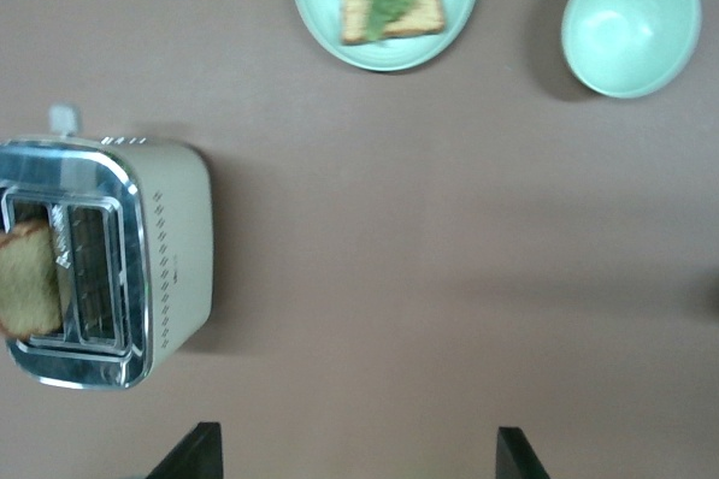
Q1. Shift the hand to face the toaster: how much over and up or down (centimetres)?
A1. Left by 23.1 centimetres and up by 10.7 centimetres.

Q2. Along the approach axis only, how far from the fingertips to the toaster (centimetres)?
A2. 26.8 centimetres.

